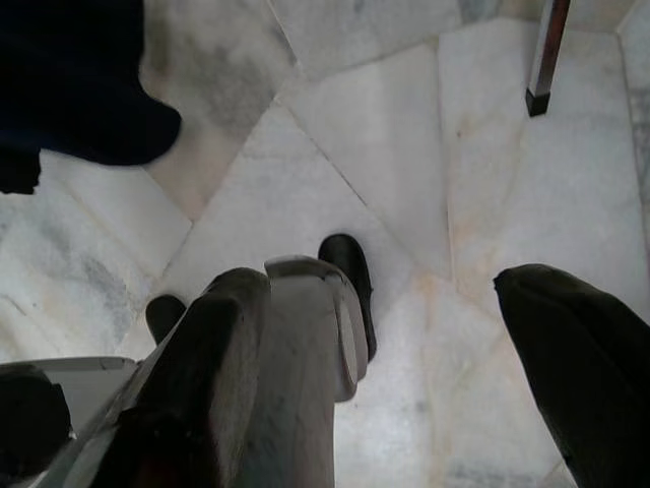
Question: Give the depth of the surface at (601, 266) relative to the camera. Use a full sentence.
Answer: The estimated depth of the surface at (601, 266) from the camera is 0.578 m.

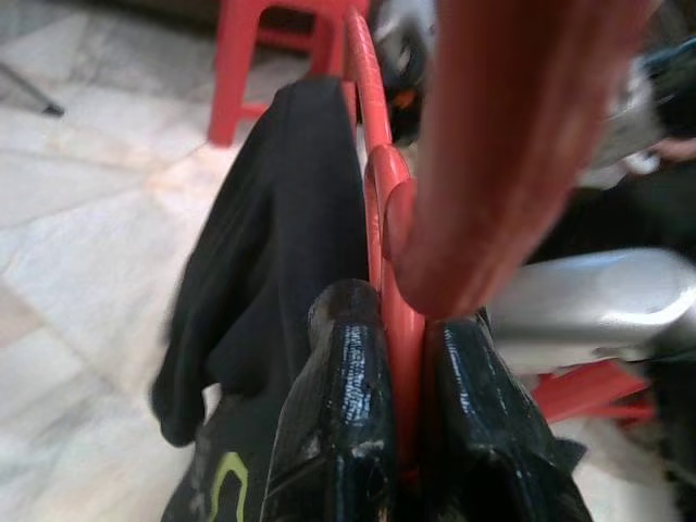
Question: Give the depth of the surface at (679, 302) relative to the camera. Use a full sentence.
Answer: The estimated depth of the surface at (679, 302) from the camera is 0.304 m.

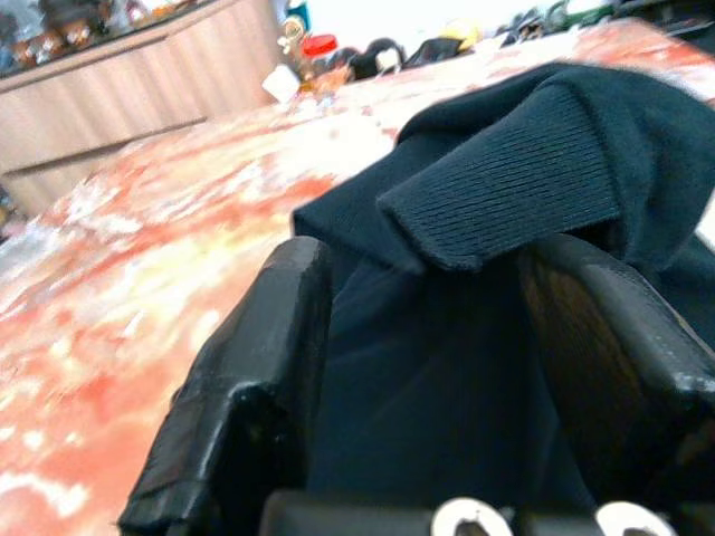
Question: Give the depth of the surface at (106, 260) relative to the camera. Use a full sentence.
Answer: The estimated depth of the surface at (106, 260) from the camera is 0.461 m.

